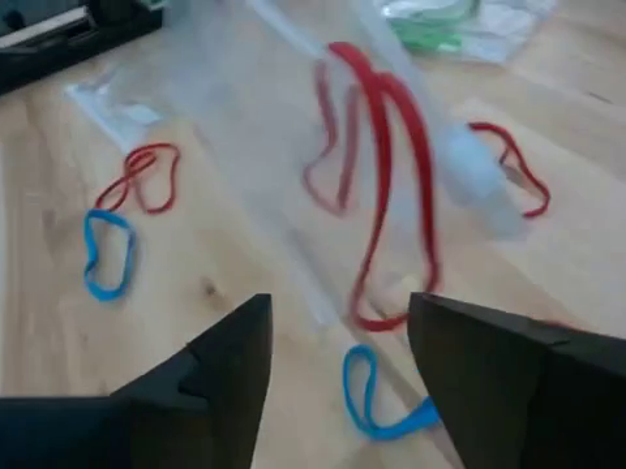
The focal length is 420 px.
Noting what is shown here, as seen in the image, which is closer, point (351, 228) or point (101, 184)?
point (351, 228)

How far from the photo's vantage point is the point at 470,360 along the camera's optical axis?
77 millimetres

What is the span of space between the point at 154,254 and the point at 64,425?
23.8 cm

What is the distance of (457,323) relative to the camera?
8.4 cm

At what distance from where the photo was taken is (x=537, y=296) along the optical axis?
0.663ft

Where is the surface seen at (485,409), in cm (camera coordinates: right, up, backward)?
(2.9, -3.0, -7.2)

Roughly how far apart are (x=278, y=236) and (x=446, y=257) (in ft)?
0.314

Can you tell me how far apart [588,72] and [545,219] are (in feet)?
0.490

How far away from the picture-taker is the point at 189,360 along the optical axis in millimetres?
67

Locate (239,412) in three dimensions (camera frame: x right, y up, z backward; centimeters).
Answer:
(-1.2, -3.0, -6.9)

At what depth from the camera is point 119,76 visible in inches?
16.78

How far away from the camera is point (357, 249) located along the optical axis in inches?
9.33

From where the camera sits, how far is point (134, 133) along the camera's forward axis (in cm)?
35.1

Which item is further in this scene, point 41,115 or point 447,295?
point 41,115

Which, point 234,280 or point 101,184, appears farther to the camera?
point 101,184

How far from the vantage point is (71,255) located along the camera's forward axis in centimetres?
26.9

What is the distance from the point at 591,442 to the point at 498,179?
0.739 feet
